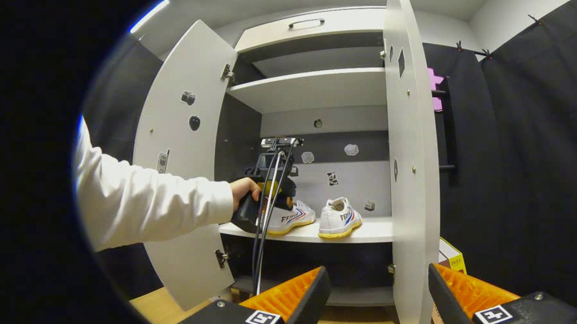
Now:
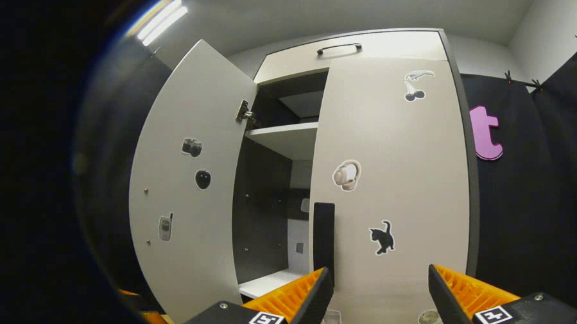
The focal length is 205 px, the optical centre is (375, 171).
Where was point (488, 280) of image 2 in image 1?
[442, 219]
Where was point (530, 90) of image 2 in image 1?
[479, 57]
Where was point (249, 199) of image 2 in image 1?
[228, 144]
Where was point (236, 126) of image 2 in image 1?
[220, 83]
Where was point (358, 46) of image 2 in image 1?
[322, 20]
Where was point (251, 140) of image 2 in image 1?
[230, 96]
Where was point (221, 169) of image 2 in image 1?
[208, 116]
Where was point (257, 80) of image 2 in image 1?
[236, 48]
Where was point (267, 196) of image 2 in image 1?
[242, 144]
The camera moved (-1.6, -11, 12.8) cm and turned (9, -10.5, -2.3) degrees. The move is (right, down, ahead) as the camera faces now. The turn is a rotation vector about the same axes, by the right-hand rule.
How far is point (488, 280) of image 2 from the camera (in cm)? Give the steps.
Match in image 1: (442, 219)
Lens distortion: too large to triangulate
Estimated depth ≈ 63.7 cm
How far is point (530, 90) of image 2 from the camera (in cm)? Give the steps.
Match in image 1: (479, 57)
Lens distortion: too large to triangulate
Estimated depth ≈ 85.8 cm
